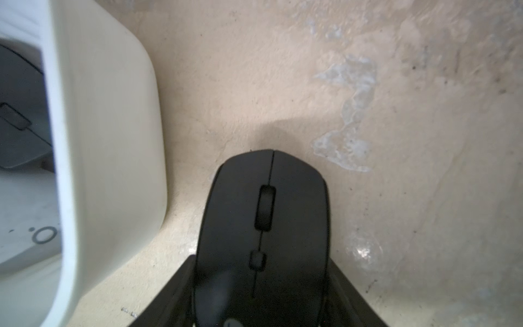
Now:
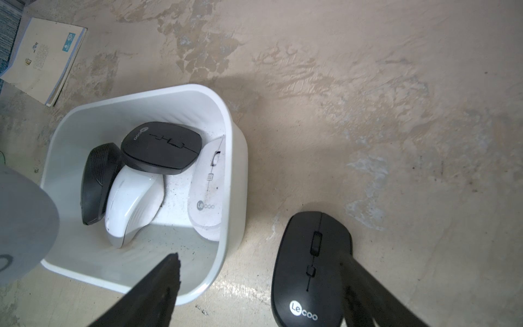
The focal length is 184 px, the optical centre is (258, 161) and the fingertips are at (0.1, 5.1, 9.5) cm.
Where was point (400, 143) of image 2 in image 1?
[394, 28]
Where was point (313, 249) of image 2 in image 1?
[259, 220]
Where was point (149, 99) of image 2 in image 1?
out of view
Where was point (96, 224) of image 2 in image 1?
out of view
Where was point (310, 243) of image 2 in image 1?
[254, 209]
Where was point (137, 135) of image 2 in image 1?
out of view
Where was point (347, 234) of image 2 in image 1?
[319, 182]
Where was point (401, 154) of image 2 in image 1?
[396, 47]
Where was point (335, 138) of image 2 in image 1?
[293, 35]
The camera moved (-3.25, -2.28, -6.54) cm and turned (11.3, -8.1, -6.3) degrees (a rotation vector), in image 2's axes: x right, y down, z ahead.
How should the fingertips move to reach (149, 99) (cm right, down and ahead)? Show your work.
In image 1: out of view, so can't triangulate
Depth by eye ~ 18.6 cm
Right of the camera ~ -11.1 cm
Down from the camera ~ -5.9 cm
From the fingertips = (right, down, depth) - fingertips = (-11.1, -5.9, 18.6) - (0.1, 5.1, 9.5) = (-11.2, -11.0, 9.1) cm
Between the fingers? no
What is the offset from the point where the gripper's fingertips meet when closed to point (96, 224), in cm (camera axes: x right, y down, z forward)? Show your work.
In image 1: out of view, so can't triangulate
Depth by eye ~ 24.5 cm
Right of the camera ~ -21.6 cm
Down from the camera ~ 7.9 cm
From the fingertips = (right, down, depth) - fingertips = (-21.6, 7.9, 24.5) - (0.1, 5.1, 9.5) = (-21.7, 2.8, 15.0) cm
Between the fingers? no
